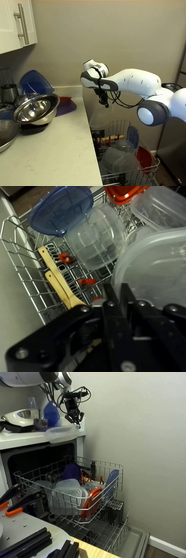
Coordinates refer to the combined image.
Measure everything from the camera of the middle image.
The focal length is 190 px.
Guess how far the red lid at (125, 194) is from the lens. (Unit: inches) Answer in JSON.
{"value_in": 22.7}
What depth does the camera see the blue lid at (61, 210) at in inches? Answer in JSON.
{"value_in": 19.7}
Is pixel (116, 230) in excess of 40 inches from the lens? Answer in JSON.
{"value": false}
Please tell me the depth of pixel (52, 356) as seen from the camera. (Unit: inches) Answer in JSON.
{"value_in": 3.4}
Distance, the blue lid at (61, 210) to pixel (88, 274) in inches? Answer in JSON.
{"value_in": 8.0}
